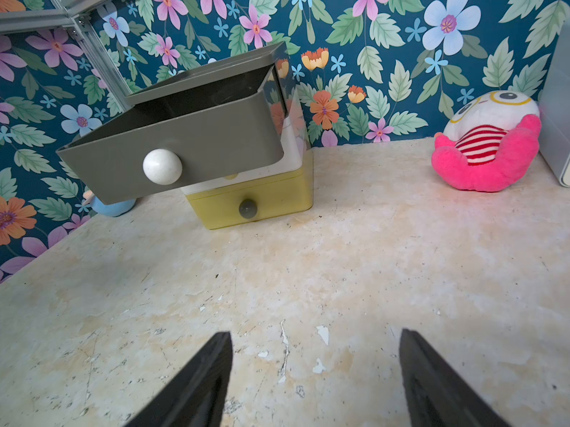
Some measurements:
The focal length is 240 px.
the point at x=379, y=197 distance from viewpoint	14.5 in
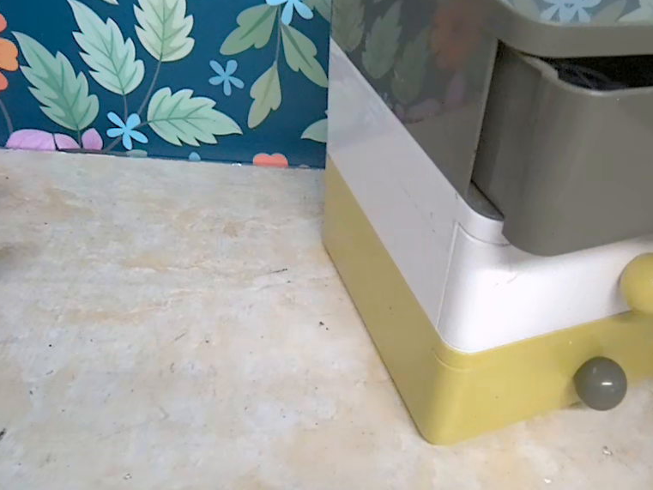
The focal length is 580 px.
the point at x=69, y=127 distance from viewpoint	22.2 in
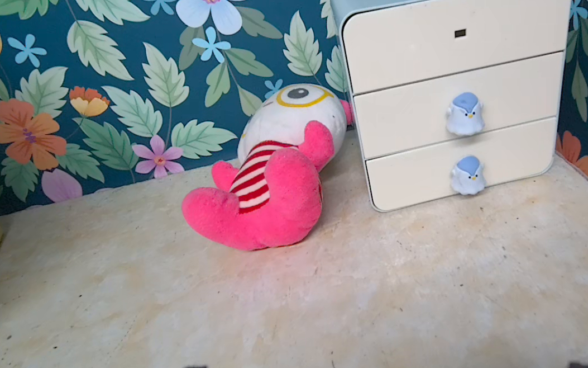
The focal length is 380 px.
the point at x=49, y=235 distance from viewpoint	18.4 in
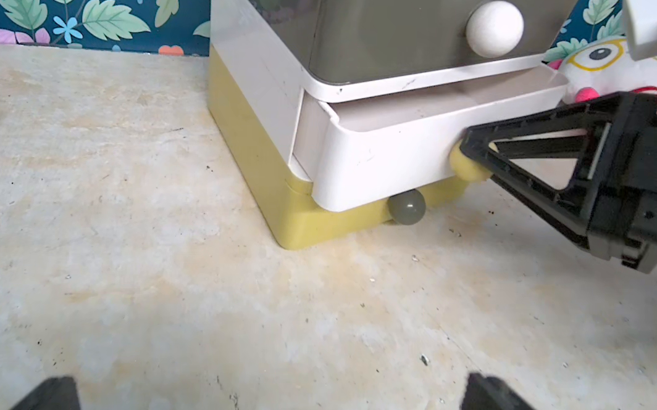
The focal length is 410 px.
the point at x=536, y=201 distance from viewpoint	9.3 in
